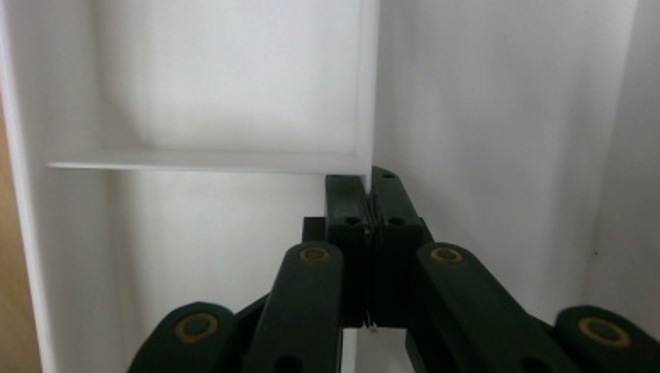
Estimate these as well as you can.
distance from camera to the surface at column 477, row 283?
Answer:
7 cm
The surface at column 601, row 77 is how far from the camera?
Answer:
14 cm
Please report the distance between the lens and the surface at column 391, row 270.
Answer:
8 cm
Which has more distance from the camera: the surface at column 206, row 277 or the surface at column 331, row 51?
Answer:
the surface at column 206, row 277
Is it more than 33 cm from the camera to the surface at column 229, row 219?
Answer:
no
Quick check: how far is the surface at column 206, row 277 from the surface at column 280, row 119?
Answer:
8 cm
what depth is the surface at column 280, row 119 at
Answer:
15 cm
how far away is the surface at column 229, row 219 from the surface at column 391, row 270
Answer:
10 cm
